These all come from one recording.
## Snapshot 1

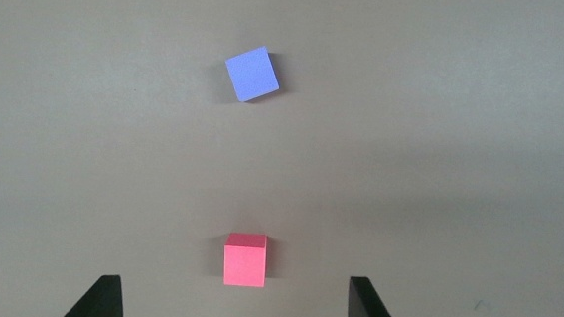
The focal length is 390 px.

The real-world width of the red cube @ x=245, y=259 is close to 6 centimeters.
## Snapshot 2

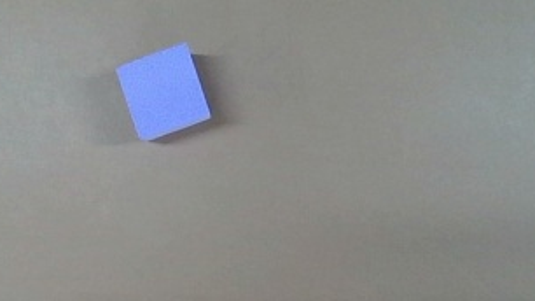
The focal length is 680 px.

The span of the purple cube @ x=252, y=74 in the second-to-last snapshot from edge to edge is 6 centimeters.
